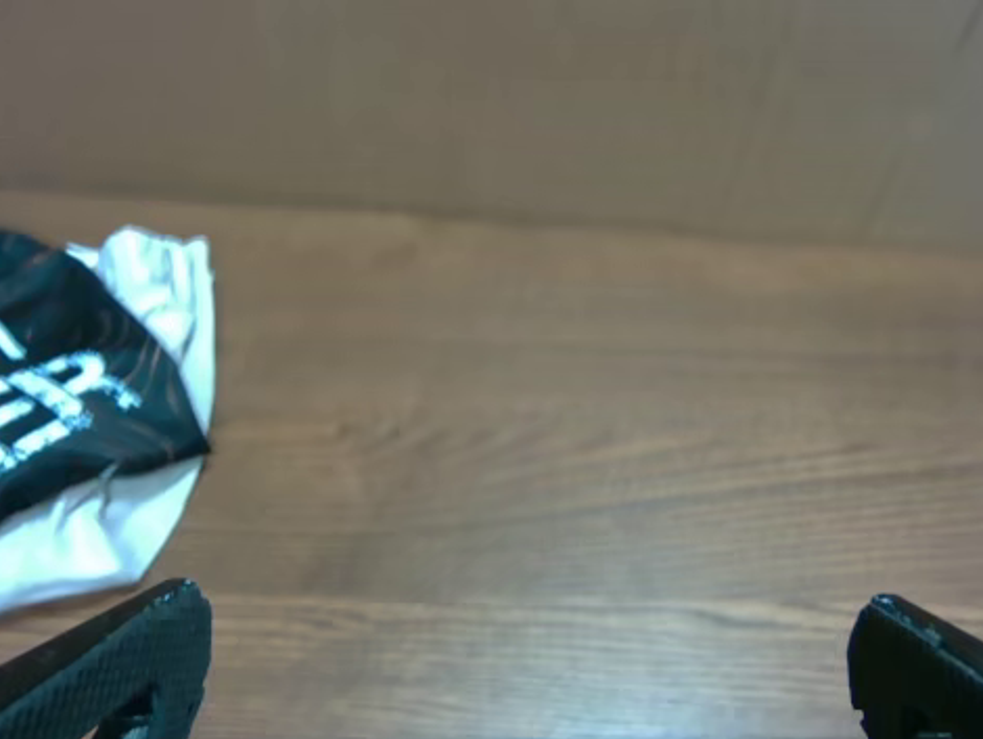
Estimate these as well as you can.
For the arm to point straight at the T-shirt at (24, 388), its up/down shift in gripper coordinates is 3.3 in down.
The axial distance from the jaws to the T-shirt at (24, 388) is 9.3 in.
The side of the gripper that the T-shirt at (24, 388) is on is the left.
